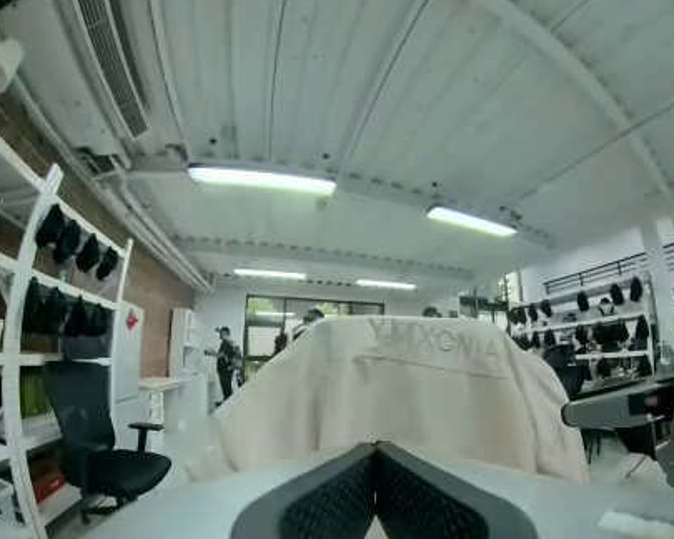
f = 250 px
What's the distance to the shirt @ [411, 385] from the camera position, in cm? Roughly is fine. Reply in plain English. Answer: The z-distance from the camera to the shirt @ [411, 385] is 22 centimetres.
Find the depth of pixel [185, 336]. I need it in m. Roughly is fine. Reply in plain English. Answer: Looking through the camera, pixel [185, 336] is about 4.13 metres away.
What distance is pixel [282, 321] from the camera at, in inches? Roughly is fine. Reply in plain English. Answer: Seen from the camera, pixel [282, 321] lies at a depth of 192 inches.
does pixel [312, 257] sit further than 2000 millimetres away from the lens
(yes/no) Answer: yes
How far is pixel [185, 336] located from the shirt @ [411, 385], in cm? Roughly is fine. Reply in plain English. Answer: Going straight from pixel [185, 336] to the shirt @ [411, 385] covers 490 centimetres.
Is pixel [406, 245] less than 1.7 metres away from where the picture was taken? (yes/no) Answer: no
